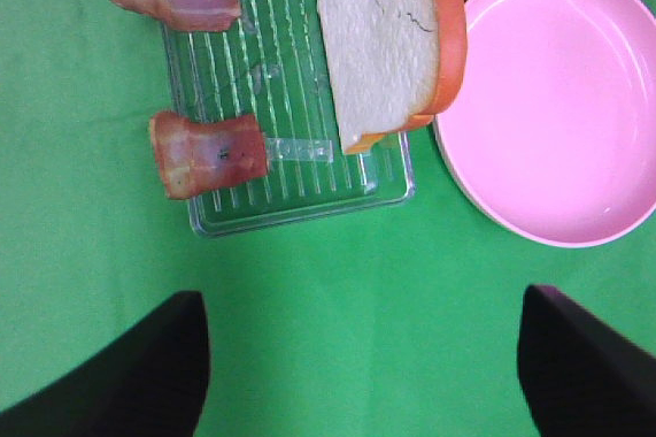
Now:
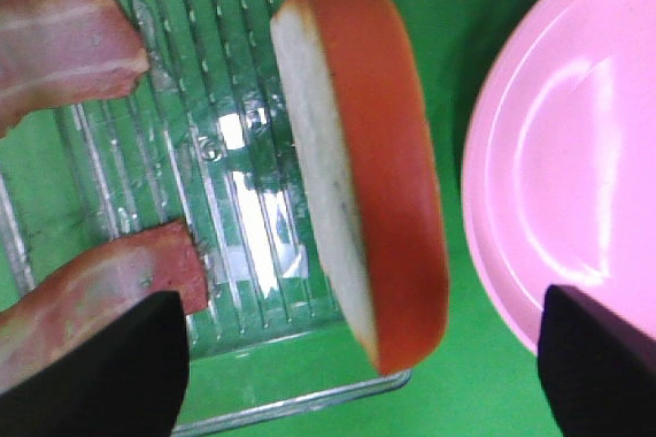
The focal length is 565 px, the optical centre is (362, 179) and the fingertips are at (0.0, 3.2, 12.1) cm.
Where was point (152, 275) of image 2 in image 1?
[229, 150]
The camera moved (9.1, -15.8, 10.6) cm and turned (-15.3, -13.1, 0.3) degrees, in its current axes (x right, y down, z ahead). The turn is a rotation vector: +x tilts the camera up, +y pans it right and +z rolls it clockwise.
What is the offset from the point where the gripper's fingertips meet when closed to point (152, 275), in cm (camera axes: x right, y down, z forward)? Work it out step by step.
In image 1: (229, 150)
Lens distortion: small
Without the rotation = (229, 150) rotated by (15.3, 13.1, -0.3) degrees = (357, -4)
Disparity in y = -4 − 275 = -279 px
Pixels from centre = -4 − 179 = -183 px
Depth = (focal length × move down − pixels from centre × move ahead) / disparity = (565 × (-15.8) − (-183) × 10.6) / (-279) = (-8927 − (-1939.8)) / (-279) = -6987.2 / (-279) = 25.0 cm
Right of the camera = (x − centre x) × depth / focal length = (152 − 362) × 25.0 / 565 = -9.3 cm
Down from the camera = (y − centre y) × depth / focal length = (275 − 179) × 25.0 / 565 = 4.2 cm
Offset = (right, down, depth) − fingertips = (-9.3, 4.2, 25.0) − (0.0, 3.2, 12.1) = (-9.3, 1.0, 12.9) cm
Between the fingers? no
